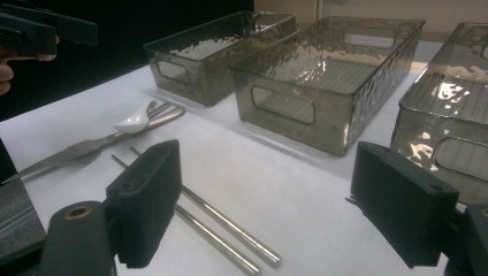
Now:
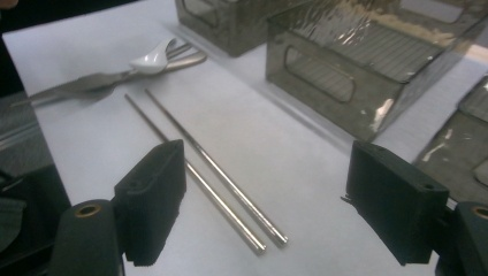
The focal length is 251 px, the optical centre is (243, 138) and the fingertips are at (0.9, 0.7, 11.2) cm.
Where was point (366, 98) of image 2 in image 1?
[327, 115]
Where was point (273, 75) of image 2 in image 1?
[246, 115]
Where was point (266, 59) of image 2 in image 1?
[237, 102]
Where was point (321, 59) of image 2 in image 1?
[282, 91]
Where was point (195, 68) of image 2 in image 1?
[175, 121]
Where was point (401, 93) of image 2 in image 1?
[354, 105]
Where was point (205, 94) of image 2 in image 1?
[186, 142]
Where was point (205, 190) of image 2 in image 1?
[195, 227]
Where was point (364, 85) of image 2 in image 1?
[321, 105]
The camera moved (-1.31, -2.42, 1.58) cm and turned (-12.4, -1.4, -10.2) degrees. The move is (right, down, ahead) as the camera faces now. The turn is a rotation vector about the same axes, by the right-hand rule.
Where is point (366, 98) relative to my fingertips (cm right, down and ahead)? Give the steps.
Same point in image 1: (327, 115)
Lens distortion: small
Corrected for the turn = (327, 115) rotated by (12.4, 1.4, 10.2) degrees = (345, 75)
Disparity in y = 75 - 98 = -23 px
Pixels from centre = 75 - 138 = -63 px
Depth = (focal length × move down - pixels from centre × move ahead) / disparity = (251 × (-2.42) - (-63) × 1.58) / (-23) = (-607.42 - (-99.54)) / (-23) = -507.88 / (-23) = 22.1 cm
Right of the camera = (x - centre x) × depth / focal length = (366 - 243) × 22.1 / 251 = 10.8 cm
Down from the camera = (y - centre y) × depth / focal length = (98 - 138) × 22.1 / 251 = -3.5 cm
From the fingertips = (right, down, depth) - fingertips = (10.8, -3.5, 22.1) - (0.9, 0.7, 11.2) = (9.9, -4.2, 10.9) cm
Between the fingers? no
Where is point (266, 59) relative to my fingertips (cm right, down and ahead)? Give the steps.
Same point in image 1: (237, 102)
Lens distortion: small
Corrected for the turn = (237, 102) rotated by (12.4, 1.4, 10.2) degrees = (255, 44)
Disparity in y = 44 - 59 = -15 px
Pixels from centre = 44 - 138 = -94 px
Depth = (focal length × move down - pixels from centre × move ahead) / disparity = (251 × (-2.42) - (-94) × 1.58) / (-15) = (-607.42 - (-148.52)) / (-15) = -458.9 / (-15) = 30.6 cm
Right of the camera = (x - centre x) × depth / focal length = (266 - 243) × 30.6 / 251 = 2.8 cm
Down from the camera = (y - centre y) × depth / focal length = (59 - 138) × 30.6 / 251 = -9.6 cm
From the fingertips = (right, down, depth) - fingertips = (2.8, -9.6, 30.6) - (0.9, 0.7, 11.2) = (1.9, -10.3, 19.4) cm
Between the fingers? no
